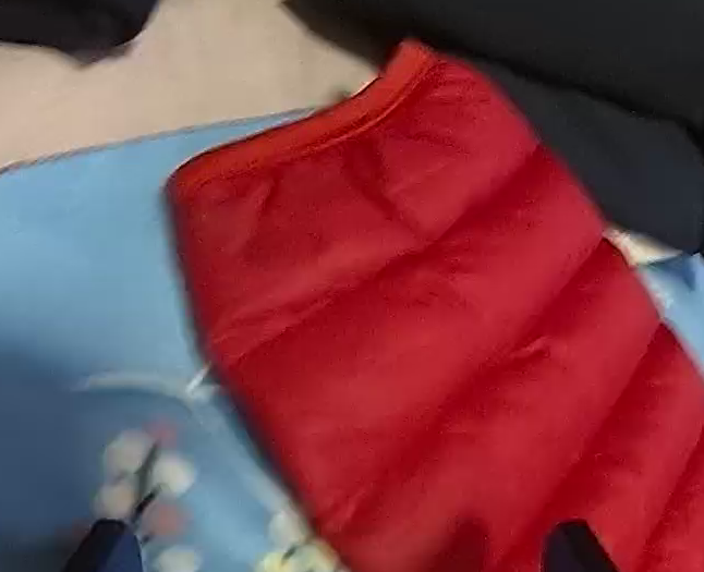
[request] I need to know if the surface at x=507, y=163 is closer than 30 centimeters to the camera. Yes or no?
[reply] Yes
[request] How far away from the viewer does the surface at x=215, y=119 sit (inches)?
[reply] ~6.7 inches
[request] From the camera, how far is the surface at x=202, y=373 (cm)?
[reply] ~13.1 centimeters
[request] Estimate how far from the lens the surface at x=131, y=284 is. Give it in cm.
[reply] ~13.1 centimeters
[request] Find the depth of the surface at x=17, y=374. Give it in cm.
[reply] ~10.9 centimeters
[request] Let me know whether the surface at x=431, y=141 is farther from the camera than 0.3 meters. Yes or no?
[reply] No
